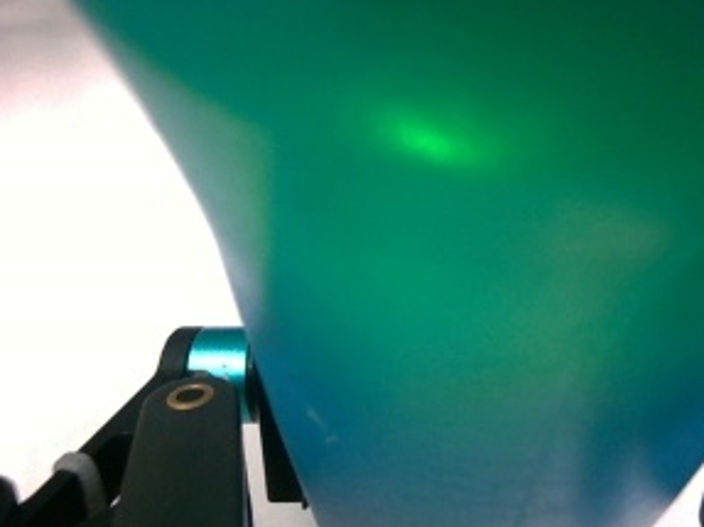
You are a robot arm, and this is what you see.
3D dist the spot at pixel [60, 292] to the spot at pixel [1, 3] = 0.283 m
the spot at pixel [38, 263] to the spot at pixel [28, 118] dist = 0.109 m
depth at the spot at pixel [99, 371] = 0.188 m
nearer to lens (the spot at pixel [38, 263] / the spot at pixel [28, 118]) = The spot at pixel [38, 263]
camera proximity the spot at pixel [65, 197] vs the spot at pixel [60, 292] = The spot at pixel [60, 292]
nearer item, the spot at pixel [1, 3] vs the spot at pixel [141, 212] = The spot at pixel [141, 212]
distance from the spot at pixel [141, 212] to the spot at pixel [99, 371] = 0.077 m
